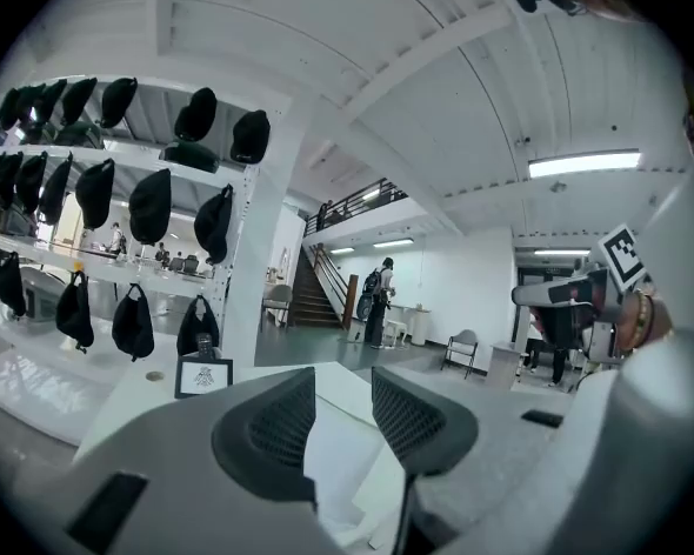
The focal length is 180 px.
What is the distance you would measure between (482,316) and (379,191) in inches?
136.65

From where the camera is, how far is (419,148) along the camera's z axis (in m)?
1.730

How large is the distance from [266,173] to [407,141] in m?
1.590

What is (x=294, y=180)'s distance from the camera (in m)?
5.965

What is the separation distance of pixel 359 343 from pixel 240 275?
234.2 centimetres

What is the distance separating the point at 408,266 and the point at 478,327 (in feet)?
6.728

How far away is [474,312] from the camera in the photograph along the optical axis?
2920 millimetres

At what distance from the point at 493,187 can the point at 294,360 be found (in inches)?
134.48

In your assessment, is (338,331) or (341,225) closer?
(338,331)

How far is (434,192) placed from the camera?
241.1 centimetres

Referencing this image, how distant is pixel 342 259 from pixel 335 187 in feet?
10.633

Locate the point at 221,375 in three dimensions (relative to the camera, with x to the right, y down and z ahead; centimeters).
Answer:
(-33.2, 26.0, 37.2)

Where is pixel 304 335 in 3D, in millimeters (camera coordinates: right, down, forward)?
(-701, 955, 2768)

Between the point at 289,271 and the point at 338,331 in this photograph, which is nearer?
the point at 289,271

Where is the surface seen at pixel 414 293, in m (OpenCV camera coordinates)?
(1.557, 0.360, 3.944)

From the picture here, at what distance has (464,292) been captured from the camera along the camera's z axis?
3149mm

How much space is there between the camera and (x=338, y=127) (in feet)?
4.736

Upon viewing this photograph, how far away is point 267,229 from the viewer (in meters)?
1.097

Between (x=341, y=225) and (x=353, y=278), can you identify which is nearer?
(x=353, y=278)

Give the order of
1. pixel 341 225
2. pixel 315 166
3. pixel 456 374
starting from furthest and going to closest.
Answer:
1. pixel 315 166
2. pixel 341 225
3. pixel 456 374

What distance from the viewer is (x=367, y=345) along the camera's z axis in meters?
2.852

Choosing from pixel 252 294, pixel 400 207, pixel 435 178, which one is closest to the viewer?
pixel 252 294

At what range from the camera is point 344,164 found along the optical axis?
223.02 inches
